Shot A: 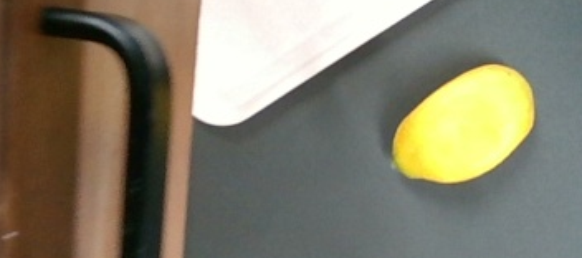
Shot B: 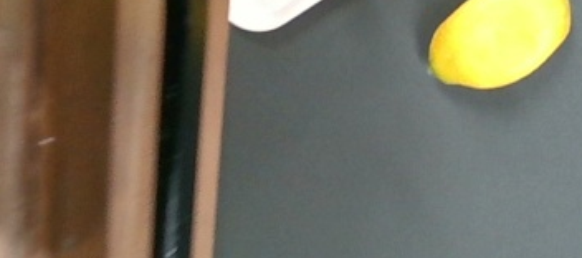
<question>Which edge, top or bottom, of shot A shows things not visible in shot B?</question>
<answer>Top</answer>
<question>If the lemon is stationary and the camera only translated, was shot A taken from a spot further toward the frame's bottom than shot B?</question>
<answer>No</answer>
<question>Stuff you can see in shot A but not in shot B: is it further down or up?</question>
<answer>Up</answer>
